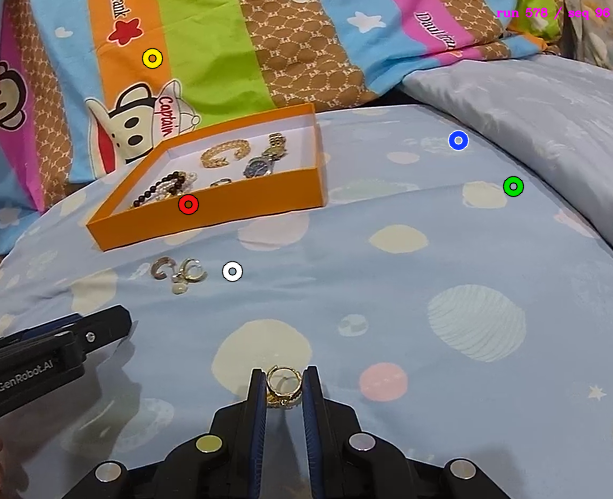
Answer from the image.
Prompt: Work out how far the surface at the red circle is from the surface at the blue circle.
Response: roughly 26.2 cm

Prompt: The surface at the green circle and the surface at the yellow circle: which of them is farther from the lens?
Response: the surface at the yellow circle

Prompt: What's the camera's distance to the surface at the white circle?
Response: roughly 20.2 cm

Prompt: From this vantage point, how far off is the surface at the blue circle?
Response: roughly 29.9 cm

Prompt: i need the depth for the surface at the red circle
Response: roughly 23.7 cm

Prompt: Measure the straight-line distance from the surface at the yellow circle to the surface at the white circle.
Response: roughly 50.5 cm

